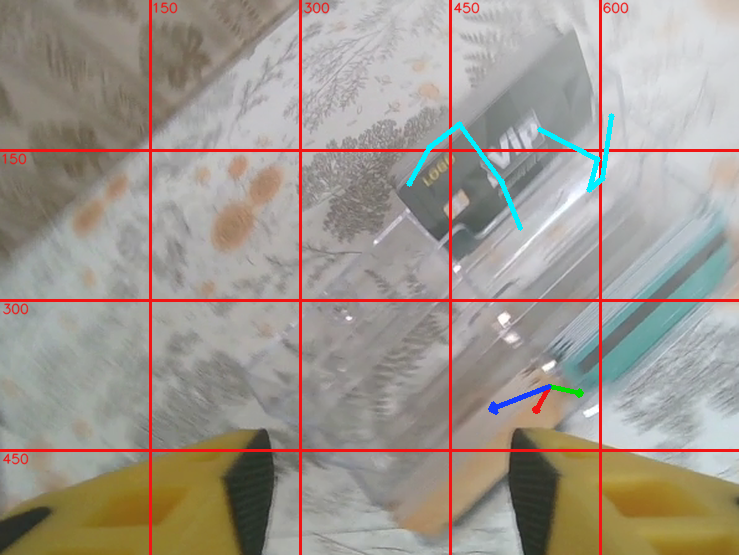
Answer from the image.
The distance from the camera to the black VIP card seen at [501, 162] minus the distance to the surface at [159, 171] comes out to -24.6 cm.
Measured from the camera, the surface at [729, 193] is 24.3 cm away.
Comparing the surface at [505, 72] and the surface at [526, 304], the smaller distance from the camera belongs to the surface at [505, 72].
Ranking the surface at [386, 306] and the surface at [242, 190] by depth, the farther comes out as the surface at [242, 190].
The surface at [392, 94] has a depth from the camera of 35.7 cm.
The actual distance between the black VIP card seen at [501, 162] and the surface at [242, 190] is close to 24.9 cm.
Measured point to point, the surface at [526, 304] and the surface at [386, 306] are 8.5 cm apart.
